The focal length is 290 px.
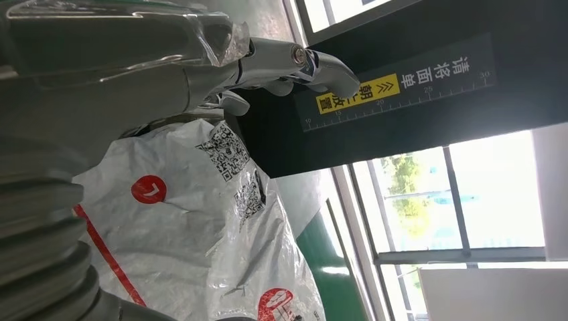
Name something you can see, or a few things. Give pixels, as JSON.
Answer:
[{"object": "bag", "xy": [201, 234]}]

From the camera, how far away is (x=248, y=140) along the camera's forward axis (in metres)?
0.41
